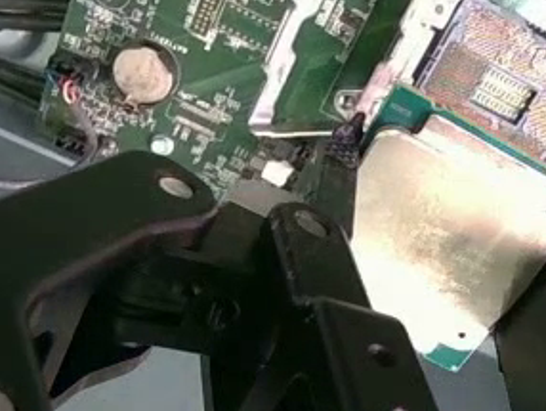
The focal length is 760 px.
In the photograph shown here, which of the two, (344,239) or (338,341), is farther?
(344,239)

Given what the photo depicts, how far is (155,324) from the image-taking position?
0.366 feet

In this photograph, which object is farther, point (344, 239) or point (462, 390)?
point (462, 390)

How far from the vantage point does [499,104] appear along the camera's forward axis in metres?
0.258

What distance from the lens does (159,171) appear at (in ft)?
0.374

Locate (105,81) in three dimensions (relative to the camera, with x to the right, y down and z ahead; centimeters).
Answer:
(-5.7, -4.2, 27.9)

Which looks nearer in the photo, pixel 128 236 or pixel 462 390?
pixel 128 236

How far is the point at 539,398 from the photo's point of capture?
12.8 cm

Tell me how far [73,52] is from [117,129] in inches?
1.16

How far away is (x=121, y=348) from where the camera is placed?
0.111 meters

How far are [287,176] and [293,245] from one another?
0.159 metres

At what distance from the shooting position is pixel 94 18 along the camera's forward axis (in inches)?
10.63

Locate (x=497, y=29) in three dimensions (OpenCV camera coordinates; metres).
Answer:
(0.074, -0.058, 0.247)

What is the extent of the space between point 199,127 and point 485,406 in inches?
5.84

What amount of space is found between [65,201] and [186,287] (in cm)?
2.1

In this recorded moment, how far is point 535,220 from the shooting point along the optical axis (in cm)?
14.6

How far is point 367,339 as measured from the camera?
90 mm

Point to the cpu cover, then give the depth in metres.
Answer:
(293, 43), 0.264 metres
